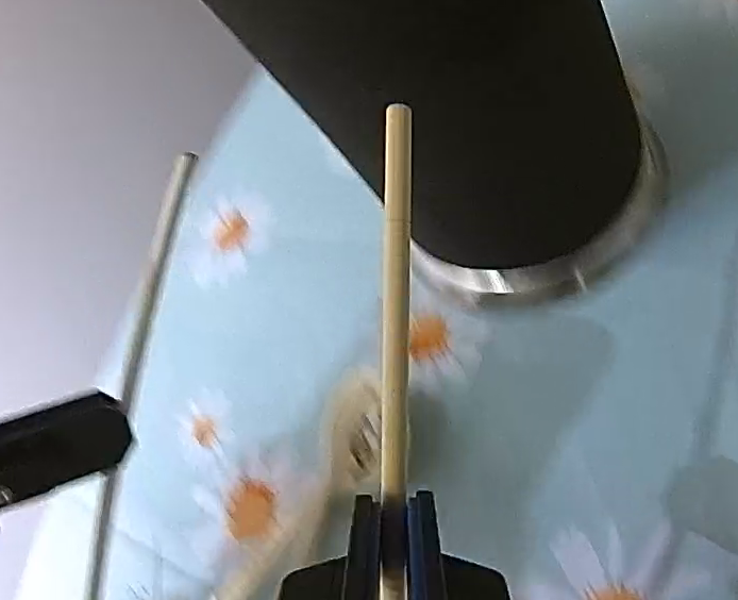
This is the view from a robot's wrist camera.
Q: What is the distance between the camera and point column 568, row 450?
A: 21.2 cm
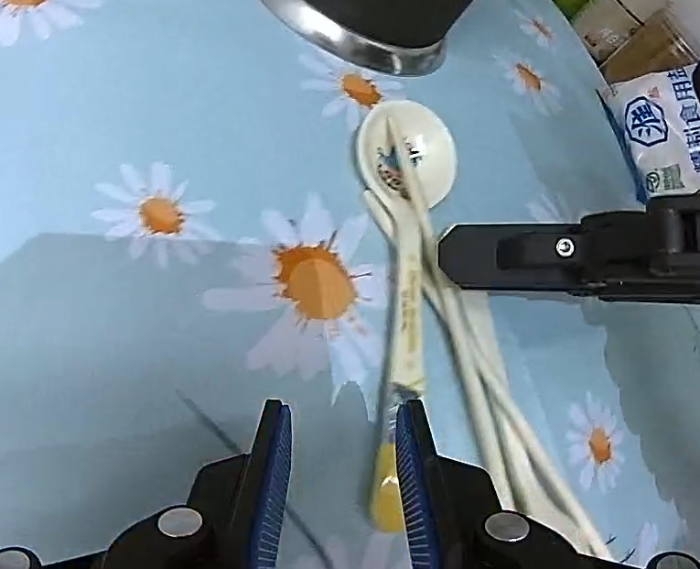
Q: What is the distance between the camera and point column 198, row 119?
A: 18.6 cm
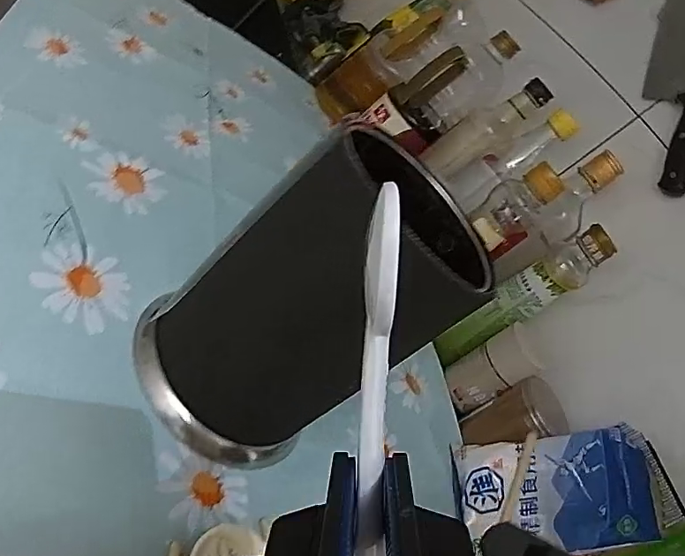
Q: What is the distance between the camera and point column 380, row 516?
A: 10.9 cm
